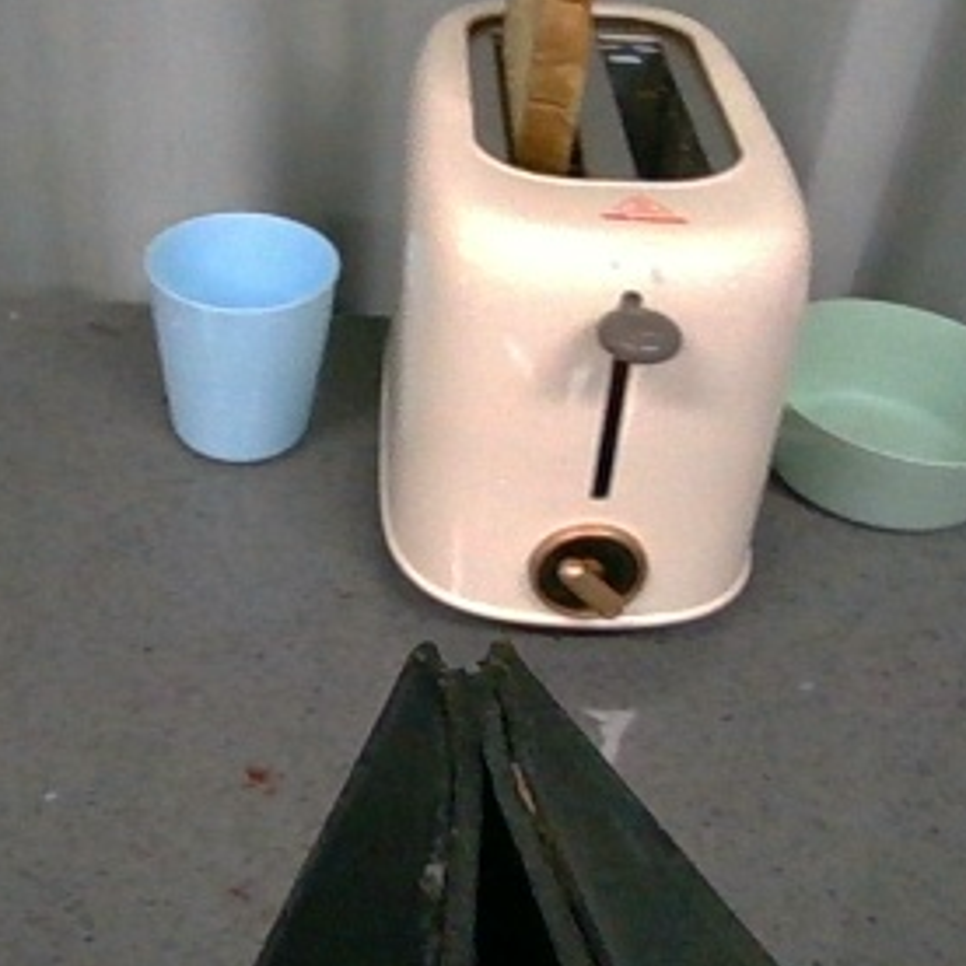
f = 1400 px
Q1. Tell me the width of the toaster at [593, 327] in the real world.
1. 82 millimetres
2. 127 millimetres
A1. 2

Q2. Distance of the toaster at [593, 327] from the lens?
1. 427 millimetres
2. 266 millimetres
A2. 1

